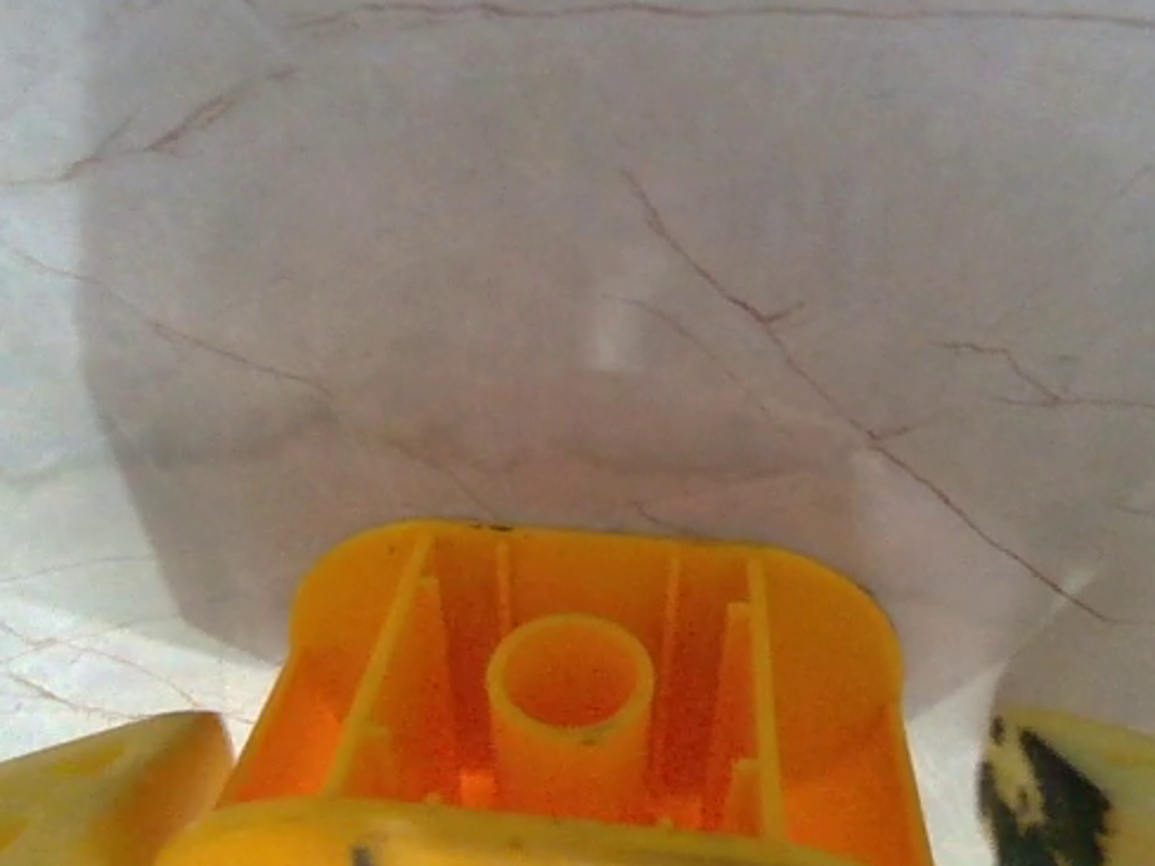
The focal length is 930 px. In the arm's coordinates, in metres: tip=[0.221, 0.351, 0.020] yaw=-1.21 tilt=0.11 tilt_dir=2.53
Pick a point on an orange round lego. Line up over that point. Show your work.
Orange round lego: at (578, 701)
Where the gripper would land: (605, 758)
Gap right in the picture: about -0.002 m
Gap up in the picture: about 0.014 m
Picture right, in the arm's axes = (cos(yaw), sin(yaw)) = (cos(-1.21), sin(-1.21)) = (0.353, -0.936)
Picture up, in the arm's axes = (-sin(yaw), cos(yaw)) = (0.936, 0.353)
Move = gap right * picture right + gap up * picture up = -0.002 * (0.353, -0.936) + 0.014 * (0.936, 0.353) = (0.012, 0.007) m
New position = tip + move = (0.221, 0.351) + (0.012, 0.007) = (0.233, 0.358) m
Distance to move = sqrt(0.012^2 + 0.007^2) = 0.014 m
Lined up already (within 0.02 m)? 0.014 < 0.02, so yes
